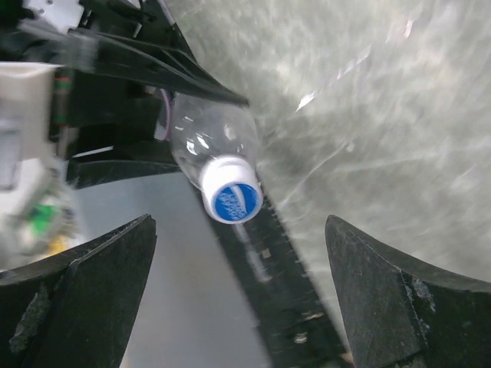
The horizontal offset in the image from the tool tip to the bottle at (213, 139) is 0.7in to the left.
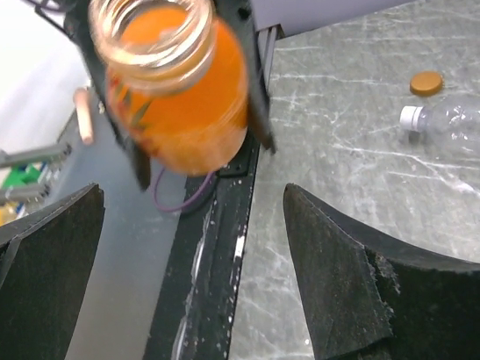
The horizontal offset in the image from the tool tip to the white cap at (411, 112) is 10.3in to the right.
